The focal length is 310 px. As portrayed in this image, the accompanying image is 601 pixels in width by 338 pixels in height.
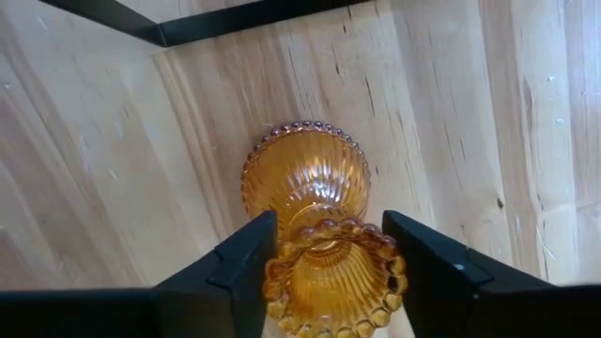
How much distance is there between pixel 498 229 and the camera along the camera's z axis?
181mm

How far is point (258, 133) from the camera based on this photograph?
0.15 meters

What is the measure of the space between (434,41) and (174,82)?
5.01 inches

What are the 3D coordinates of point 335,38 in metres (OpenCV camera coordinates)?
(0.014, -0.062, 0.144)

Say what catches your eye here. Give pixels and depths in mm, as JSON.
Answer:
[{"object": "tabletop", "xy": [451, 112], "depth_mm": 159}]

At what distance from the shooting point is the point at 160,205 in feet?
0.51

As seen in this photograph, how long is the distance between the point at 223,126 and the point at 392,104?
3.35 inches

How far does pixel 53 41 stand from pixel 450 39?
18.4 cm

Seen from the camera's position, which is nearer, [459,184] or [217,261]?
[217,261]

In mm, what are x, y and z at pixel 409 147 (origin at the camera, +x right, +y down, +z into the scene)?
(55, -12, 162)

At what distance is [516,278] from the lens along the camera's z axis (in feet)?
0.20

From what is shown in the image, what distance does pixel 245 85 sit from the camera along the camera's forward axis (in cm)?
14.5

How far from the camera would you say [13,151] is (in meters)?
0.14

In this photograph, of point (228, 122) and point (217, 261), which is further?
point (228, 122)

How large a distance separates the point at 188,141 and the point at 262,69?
0.166 ft

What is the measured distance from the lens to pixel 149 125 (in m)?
0.14

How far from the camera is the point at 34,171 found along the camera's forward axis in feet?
0.47

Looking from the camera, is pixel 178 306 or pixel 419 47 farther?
pixel 419 47
